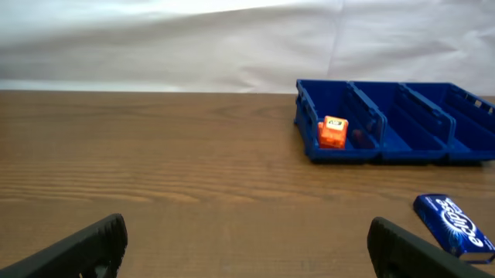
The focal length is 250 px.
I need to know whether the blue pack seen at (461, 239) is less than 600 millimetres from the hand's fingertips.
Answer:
Yes.
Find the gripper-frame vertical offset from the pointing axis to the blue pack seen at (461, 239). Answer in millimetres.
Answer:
Down by 131 millimetres.
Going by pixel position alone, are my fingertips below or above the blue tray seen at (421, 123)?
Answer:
Below.
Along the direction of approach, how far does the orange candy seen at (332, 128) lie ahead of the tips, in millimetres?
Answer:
294 millimetres.
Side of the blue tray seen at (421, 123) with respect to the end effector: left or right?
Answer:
Right.
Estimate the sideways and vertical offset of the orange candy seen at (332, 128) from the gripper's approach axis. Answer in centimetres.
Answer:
Right by 12.2 centimetres / down by 8.5 centimetres.
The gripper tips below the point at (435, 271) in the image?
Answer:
No.
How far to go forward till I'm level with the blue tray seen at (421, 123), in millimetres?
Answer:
322 millimetres.
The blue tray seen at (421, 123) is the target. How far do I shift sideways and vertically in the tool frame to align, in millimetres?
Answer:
Right by 272 millimetres / down by 83 millimetres.
